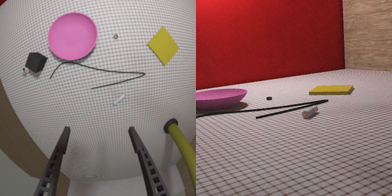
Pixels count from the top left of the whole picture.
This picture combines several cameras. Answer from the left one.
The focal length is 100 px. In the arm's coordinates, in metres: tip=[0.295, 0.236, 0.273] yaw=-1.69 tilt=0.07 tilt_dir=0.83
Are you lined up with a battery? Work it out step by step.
Battery: pixel (119, 99)
Going straight down, the gripper lands at: (99, 78)
Error right in the picture: about 0.073 m
Error up in the picture: about -0.069 m
Picture right, in the arm's axes = (cos(yaw), sin(yaw)) = (cos(-1.69), sin(-1.69)) = (-0.119, -0.993)
Picture up, in the arm's axes = (-sin(yaw), cos(yaw)) = (0.993, -0.119)
Move = error right * picture right + error up * picture up = 0.073 * (-0.119, -0.993) + (-0.069) * (0.993, -0.119) = (-0.077, -0.064) m
Target = tip + move = (0.295, 0.236) + (-0.077, -0.064) = (0.218, 0.172) m
Length of the move = sqrt((-0.077)^2 + (-0.064)^2) = 0.100 m
Lined up (within 0.02 m)? 0.100 >= 0.02, so no
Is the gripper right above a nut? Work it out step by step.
Nut: pixel (116, 35)
Going straight down, the gripper lands at: (99, 78)
Error right in the picture: about 0.048 m
Error up in the picture: about 0.145 m
Picture right, in the arm's axes = (cos(yaw), sin(yaw)) = (cos(-1.69), sin(-1.69)) = (-0.119, -0.993)
Picture up, in the arm's axes = (-sin(yaw), cos(yaw)) = (0.993, -0.119)
Move = error right * picture right + error up * picture up = 0.048 * (-0.119, -0.993) + 0.145 * (0.993, -0.119) = (0.138, -0.065) m
Target = tip + move = (0.295, 0.236) + (0.138, -0.065) = (0.433, 0.171) m
Length of the move = sqrt(0.138^2 + (-0.065)^2) = 0.153 m
Lined up (within 0.02 m)? 0.153 >= 0.02, so no
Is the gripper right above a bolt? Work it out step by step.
Bolt: pixel (24, 72)
Going straight down, the gripper lands at: (99, 78)
Error right in the picture: about -0.290 m
Error up in the picture: about 0.033 m
Picture right, in the arm's axes = (cos(yaw), sin(yaw)) = (cos(-1.69), sin(-1.69)) = (-0.119, -0.993)
Picture up, in the arm's axes = (-sin(yaw), cos(yaw)) = (0.993, -0.119)
Move = error right * picture right + error up * picture up = -0.290 * (-0.119, -0.993) + 0.033 * (0.993, -0.119) = (0.067, 0.284) m
Target = tip + move = (0.295, 0.236) + (0.067, 0.284) = (0.362, 0.520) m
Length of the move = sqrt(0.067^2 + 0.284^2) = 0.292 m
Lined up (within 0.02 m)? 0.292 >= 0.02, so no
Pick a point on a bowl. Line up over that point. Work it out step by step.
Bowl: pixel (72, 35)
Going straight down, the gripper lands at: (99, 78)
Error right in the picture: about -0.087 m
Error up in the picture: about 0.142 m
Picture right, in the arm's axes = (cos(yaw), sin(yaw)) = (cos(-1.69), sin(-1.69)) = (-0.119, -0.993)
Picture up, in the arm's axes = (-sin(yaw), cos(yaw)) = (0.993, -0.119)
Move = error right * picture right + error up * picture up = -0.087 * (-0.119, -0.993) + 0.142 * (0.993, -0.119) = (0.151, 0.069) m
Target = tip + move = (0.295, 0.236) + (0.151, 0.069) = (0.446, 0.305) m
Length of the move = sqrt(0.151^2 + 0.069^2) = 0.166 m
Lined up before moving (within 0.02 m)? 0.166 >= 0.02, so no
